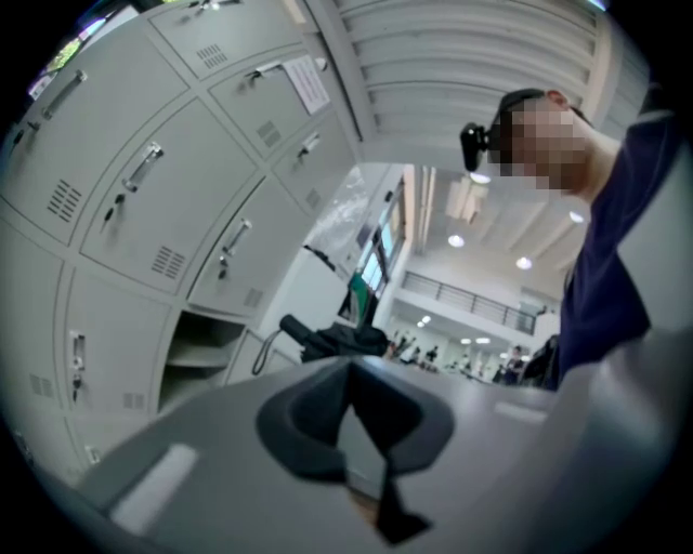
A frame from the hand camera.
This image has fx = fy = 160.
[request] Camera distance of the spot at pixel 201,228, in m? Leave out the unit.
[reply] 0.31
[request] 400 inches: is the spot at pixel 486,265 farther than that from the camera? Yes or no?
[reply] no
